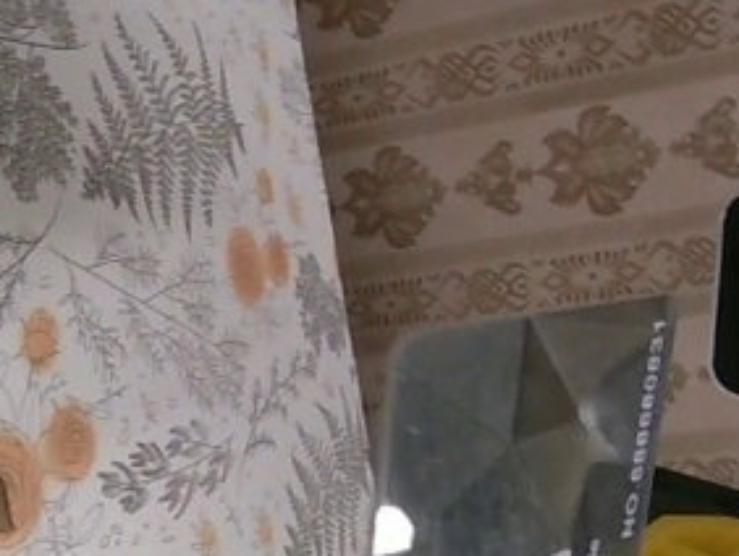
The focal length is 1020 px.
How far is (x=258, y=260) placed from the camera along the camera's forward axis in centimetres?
52.8

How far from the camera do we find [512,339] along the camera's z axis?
0.331 ft

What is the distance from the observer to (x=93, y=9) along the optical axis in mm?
412

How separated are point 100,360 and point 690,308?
397mm

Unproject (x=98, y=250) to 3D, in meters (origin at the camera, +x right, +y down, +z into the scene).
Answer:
(-0.105, -0.010, 0.390)

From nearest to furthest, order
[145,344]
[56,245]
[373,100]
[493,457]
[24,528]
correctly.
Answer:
[493,457] → [24,528] → [56,245] → [145,344] → [373,100]

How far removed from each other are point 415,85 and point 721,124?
0.191 m

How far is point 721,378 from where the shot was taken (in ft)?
0.675

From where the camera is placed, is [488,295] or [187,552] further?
[488,295]

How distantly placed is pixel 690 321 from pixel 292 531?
286 millimetres

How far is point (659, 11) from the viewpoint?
0.634 meters

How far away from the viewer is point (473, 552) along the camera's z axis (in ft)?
0.333

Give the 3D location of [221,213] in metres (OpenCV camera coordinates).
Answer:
(-0.072, -0.030, 0.496)

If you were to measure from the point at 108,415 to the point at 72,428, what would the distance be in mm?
24

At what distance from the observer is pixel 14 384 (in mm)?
329

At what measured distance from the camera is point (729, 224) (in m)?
0.200

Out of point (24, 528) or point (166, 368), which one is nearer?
point (24, 528)
